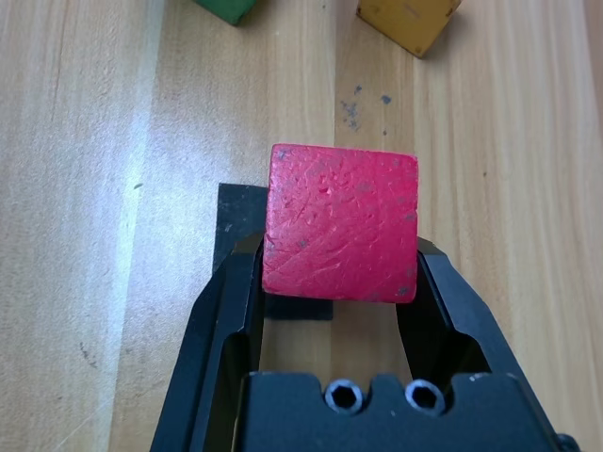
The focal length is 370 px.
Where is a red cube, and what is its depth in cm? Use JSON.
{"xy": [339, 223], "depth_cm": 10.0}
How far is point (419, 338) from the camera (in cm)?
10.4
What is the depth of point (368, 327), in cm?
15.0
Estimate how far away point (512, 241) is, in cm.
16.8
